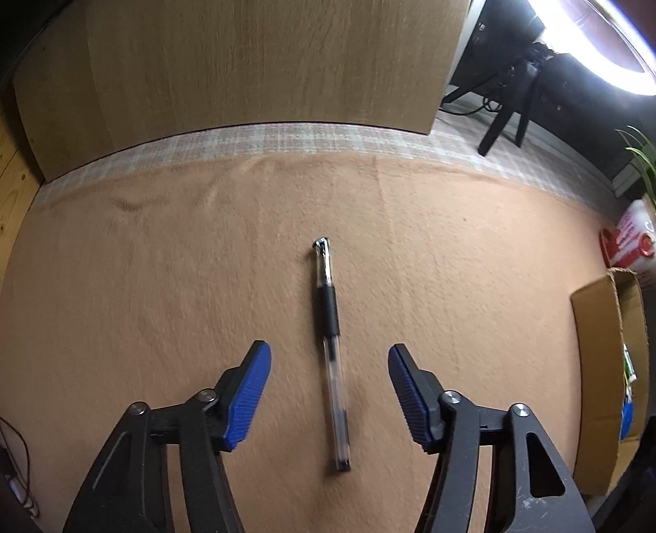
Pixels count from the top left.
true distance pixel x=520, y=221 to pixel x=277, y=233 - 251 mm
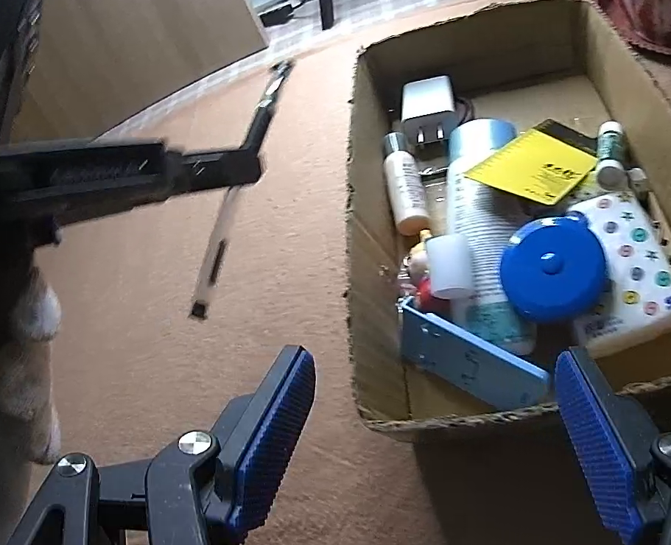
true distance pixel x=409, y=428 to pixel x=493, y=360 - 50 mm
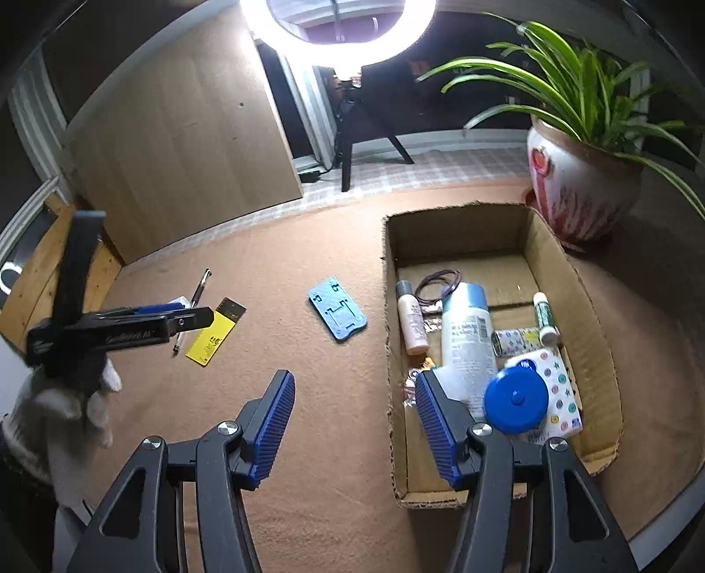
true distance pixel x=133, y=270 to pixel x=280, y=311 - 523 mm
